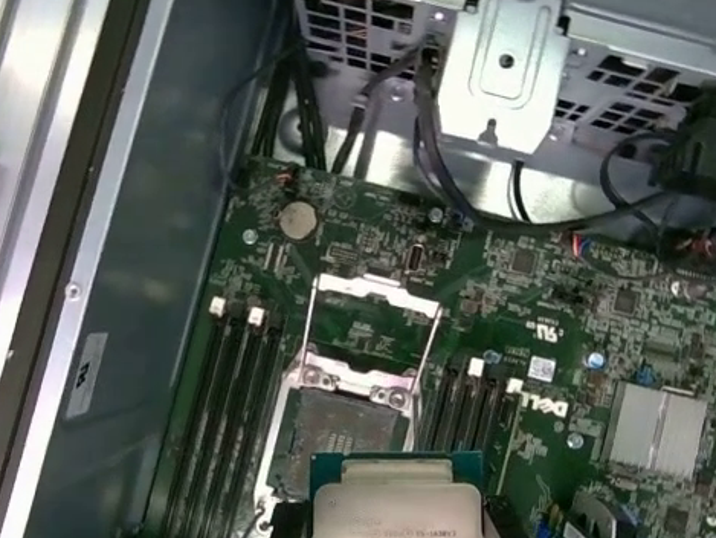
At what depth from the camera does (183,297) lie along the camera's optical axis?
0.301 m

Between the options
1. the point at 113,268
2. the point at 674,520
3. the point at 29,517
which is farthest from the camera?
the point at 674,520

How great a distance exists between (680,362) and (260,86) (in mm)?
274

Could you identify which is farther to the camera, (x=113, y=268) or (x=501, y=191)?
(x=501, y=191)

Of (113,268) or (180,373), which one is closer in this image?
(113,268)

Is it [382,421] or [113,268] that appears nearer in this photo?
[113,268]

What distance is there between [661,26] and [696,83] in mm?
31

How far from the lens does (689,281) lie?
323 millimetres

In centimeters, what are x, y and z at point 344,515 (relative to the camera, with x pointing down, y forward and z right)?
(6.1, 14.8, -0.3)

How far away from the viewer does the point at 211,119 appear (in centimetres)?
27.8

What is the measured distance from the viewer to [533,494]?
314mm

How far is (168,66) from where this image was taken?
0.664 feet

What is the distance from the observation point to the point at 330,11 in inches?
11.23

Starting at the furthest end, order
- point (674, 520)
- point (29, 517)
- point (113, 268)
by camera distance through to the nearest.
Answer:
point (674, 520), point (113, 268), point (29, 517)

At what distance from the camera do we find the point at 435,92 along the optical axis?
0.856 ft

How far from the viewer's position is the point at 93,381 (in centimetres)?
22.0

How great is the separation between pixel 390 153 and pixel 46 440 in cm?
23.4

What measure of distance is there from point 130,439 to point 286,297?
0.341ft

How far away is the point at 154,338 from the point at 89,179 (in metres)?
0.113

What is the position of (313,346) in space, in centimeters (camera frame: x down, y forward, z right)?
(4.1, 32.2, -2.3)

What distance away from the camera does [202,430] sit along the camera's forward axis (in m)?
0.317

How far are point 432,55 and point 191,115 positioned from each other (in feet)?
0.361

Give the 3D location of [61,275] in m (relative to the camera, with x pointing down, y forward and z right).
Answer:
(0.002, 0.176, -0.086)
